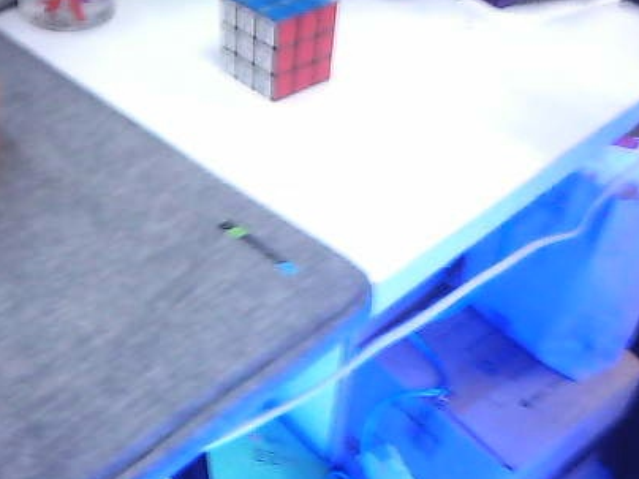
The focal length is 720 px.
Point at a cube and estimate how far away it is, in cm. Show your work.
Location: (277, 21)
Edge pixels: (222, 37), (332, 37)
Span in pixels = 332 - 222 = 110 px
Physical span ≈ 7.6 cm
Depth = focal length × physical span / span in pixels = 720 × 7.6 / 110 = 49.7 cm
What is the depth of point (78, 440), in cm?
24.9
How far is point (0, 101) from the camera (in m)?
0.43
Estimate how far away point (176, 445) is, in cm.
25.5
